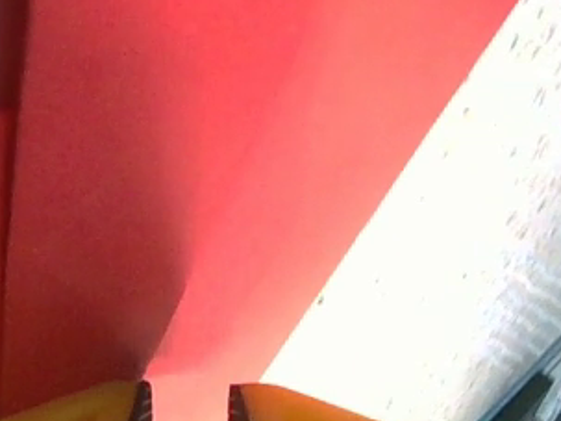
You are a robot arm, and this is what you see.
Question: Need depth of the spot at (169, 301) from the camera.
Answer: 90 mm

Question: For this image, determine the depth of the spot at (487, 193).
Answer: 181 mm

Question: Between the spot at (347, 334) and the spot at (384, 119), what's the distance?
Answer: 58 mm

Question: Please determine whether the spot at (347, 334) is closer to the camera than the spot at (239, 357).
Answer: no

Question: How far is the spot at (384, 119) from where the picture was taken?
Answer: 110 mm

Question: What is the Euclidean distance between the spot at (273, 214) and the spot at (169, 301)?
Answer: 19 mm

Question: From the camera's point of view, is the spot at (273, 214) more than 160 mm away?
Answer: no

